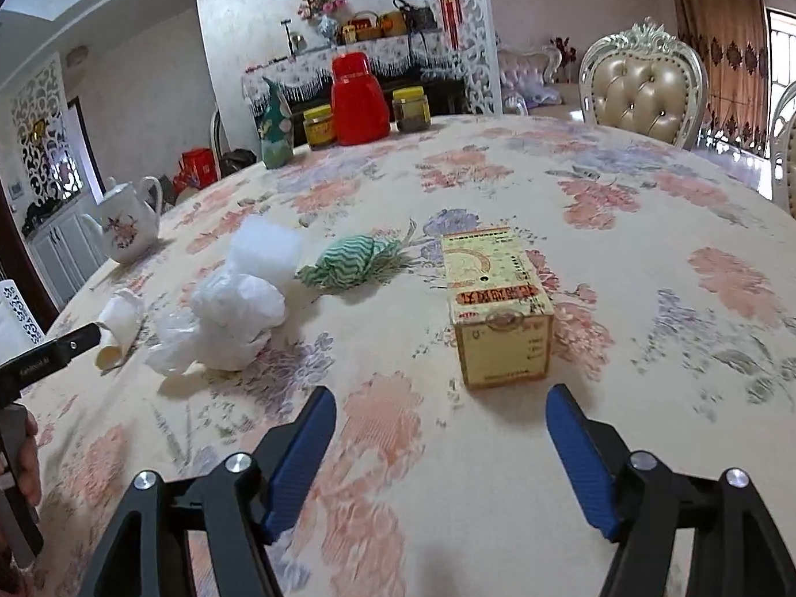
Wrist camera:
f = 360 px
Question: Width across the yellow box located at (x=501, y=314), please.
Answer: Just about 0.051 m.

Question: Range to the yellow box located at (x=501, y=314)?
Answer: Approximately 0.170 m.

